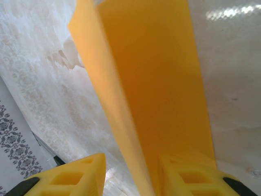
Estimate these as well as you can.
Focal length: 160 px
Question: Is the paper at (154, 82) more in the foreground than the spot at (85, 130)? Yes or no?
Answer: yes

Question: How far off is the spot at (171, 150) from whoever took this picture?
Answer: That's 11 cm.

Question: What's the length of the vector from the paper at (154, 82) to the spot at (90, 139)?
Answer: My estimate is 15 cm.

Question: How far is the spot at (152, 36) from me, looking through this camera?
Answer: Maybe 8 cm.

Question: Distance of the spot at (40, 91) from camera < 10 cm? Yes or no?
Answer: no

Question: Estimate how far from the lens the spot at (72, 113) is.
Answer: Somewhere near 21 cm.

